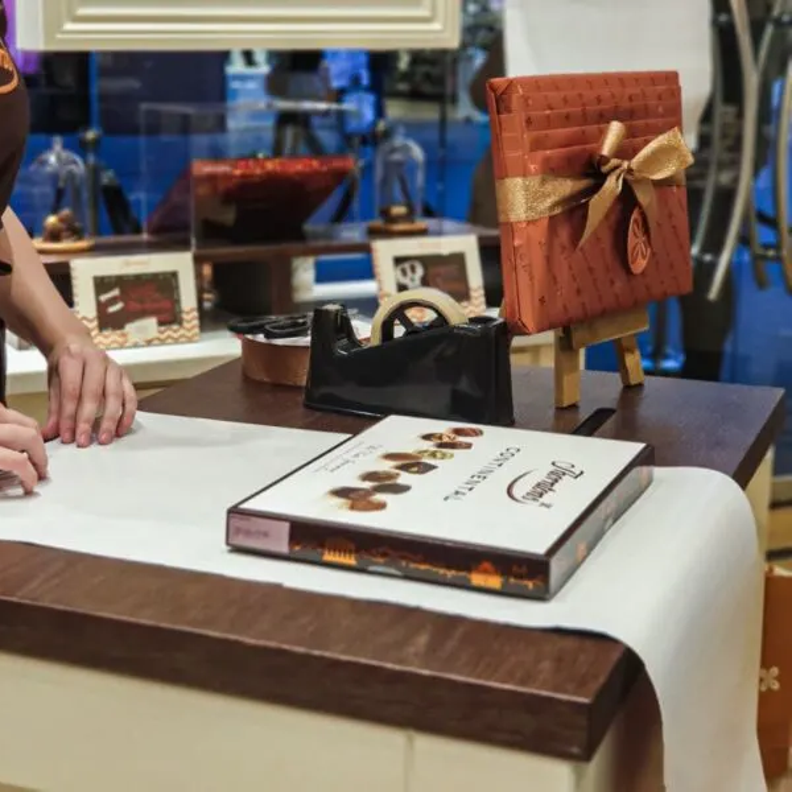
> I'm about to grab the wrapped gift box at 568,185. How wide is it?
0.20 m
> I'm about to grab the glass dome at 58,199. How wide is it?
0.10 m
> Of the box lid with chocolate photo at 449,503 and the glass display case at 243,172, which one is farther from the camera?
The glass display case
